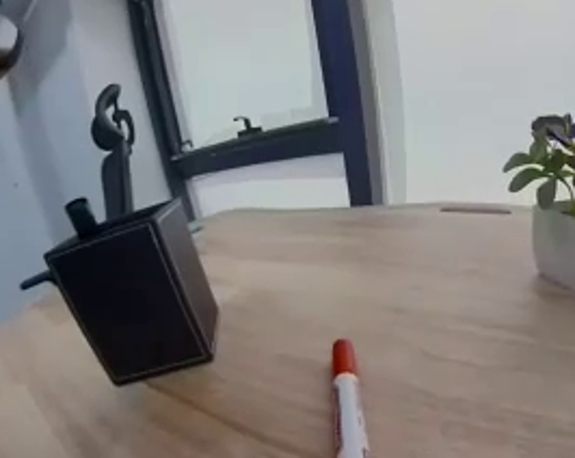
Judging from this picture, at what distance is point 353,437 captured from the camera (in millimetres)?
126

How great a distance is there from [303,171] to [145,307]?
0.942 meters

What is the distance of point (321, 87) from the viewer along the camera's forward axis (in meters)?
1.024

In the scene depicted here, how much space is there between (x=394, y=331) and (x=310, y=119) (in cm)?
96.2

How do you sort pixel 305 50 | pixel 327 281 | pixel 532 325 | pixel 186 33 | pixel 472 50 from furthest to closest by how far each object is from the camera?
pixel 186 33 → pixel 305 50 → pixel 472 50 → pixel 327 281 → pixel 532 325

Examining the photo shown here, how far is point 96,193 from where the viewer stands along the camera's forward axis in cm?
145.5

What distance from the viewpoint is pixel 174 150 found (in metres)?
1.454

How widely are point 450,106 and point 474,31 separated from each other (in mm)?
202

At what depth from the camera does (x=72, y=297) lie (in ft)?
0.698

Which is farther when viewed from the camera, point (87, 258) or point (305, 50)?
point (305, 50)

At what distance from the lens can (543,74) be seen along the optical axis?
63.9cm

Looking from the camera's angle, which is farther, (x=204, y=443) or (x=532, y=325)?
(x=532, y=325)

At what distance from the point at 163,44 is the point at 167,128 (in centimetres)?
35.7

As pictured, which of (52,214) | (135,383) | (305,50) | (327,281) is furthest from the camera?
(52,214)

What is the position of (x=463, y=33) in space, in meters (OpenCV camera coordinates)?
(0.411, -0.515, 0.731)

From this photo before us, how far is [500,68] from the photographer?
701mm

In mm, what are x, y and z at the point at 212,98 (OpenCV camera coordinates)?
(-295, -519, 1314)

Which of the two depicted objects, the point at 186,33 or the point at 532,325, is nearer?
the point at 532,325

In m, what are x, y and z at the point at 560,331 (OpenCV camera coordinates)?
(0.194, 0.062, 0.175)

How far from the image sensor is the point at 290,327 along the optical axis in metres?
0.265

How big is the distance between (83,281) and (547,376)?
30.8cm

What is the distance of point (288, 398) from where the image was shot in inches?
7.14

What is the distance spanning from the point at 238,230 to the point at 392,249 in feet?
1.169
